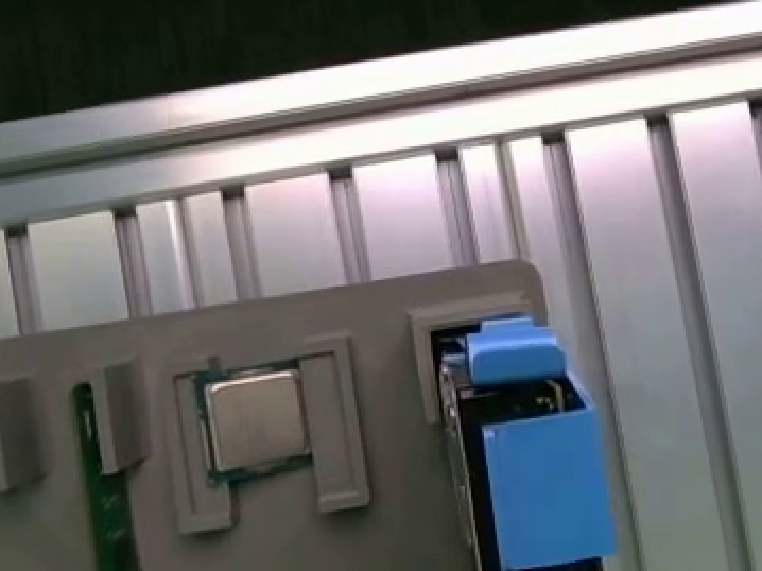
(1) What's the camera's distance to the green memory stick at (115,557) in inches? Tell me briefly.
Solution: I'd say 10.9 inches.
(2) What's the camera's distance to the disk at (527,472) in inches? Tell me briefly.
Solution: I'd say 5.8 inches.
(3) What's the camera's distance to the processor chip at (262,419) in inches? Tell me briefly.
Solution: I'd say 11.2 inches.
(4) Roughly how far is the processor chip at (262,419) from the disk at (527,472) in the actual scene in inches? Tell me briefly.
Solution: roughly 6.4 inches
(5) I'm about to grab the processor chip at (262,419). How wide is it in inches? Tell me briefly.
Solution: It measures about 1.3 inches.
